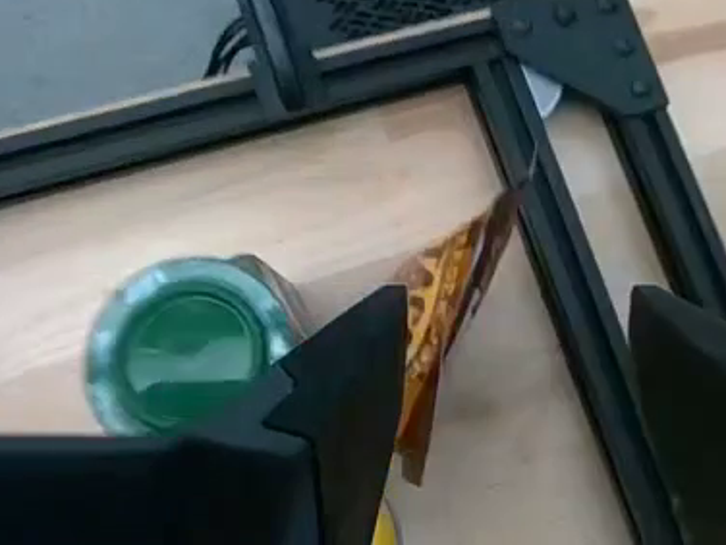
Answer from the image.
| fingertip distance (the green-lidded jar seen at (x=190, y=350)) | 0.08m |
